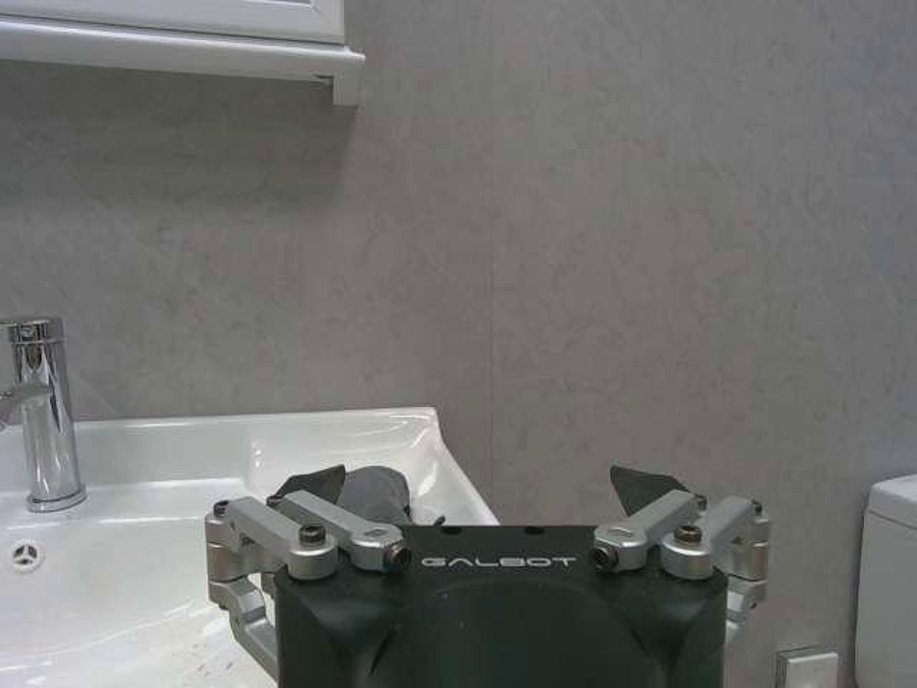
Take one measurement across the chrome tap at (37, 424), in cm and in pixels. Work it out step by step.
Actual size ≈ 19.5 cm
Edge pixels: (23, 317), (49, 510)
Size in the image = √((49 - 23)² + (510 - 317)²) = 195 px
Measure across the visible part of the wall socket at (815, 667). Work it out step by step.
Actual size ≈ 9.1 cm
Edge pixels: (777, 667), (837, 667)
Size in the image = 837 - 777 = 60 px
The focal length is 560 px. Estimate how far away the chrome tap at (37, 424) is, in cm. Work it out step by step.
Distance = focal length · actual size / size in the image = 560 · 19.5 / 195 = 56.0 cm
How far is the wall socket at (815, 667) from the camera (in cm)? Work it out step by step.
Distance = focal length · actual size / size in the image = 560 · 9.1 / 60 = 84.9 cm
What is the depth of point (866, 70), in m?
0.80
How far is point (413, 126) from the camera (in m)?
0.68
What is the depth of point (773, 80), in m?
0.77
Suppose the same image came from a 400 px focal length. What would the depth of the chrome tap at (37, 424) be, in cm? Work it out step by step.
Distance = focal length · actual size / size in the image = 400 · 19.5 / 195 = 40.0 cm
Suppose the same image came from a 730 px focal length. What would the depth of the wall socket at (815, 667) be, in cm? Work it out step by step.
Distance = focal length · actual size / size in the image = 730 · 9.1 / 60 = 110.7 cm
